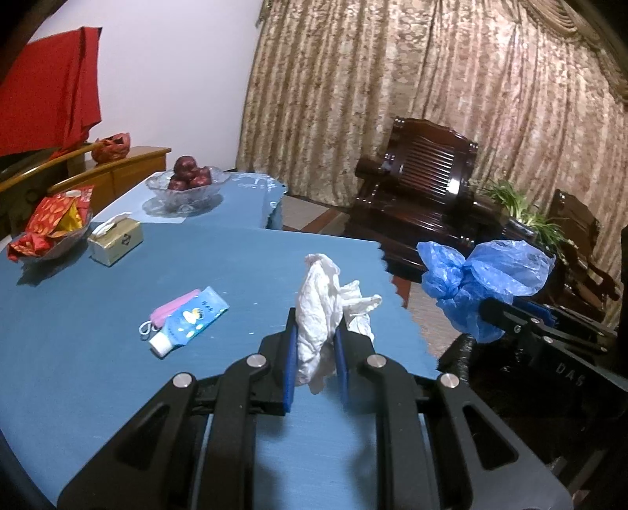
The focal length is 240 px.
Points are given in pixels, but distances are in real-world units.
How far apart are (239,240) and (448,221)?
4.721 feet

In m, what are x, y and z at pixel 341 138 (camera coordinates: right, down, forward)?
(0.227, -1.080, 1.992)

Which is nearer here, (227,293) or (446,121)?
(227,293)

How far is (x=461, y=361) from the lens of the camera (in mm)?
285

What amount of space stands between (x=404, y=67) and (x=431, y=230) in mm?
1435

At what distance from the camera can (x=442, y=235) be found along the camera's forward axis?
1223mm

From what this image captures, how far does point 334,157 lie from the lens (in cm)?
209.4

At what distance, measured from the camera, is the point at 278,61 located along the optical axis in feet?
5.882

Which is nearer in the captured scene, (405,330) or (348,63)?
(405,330)

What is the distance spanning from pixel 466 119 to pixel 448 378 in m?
2.164

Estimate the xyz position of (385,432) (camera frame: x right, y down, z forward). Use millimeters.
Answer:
(17, 42, 45)

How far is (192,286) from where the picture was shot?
376 mm

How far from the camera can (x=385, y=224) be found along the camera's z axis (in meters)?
1.332

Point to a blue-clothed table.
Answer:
(98, 314)

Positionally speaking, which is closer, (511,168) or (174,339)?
(174,339)

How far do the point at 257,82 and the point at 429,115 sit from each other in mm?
1724

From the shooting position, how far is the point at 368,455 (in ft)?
0.635

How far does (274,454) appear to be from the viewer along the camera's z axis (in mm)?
186
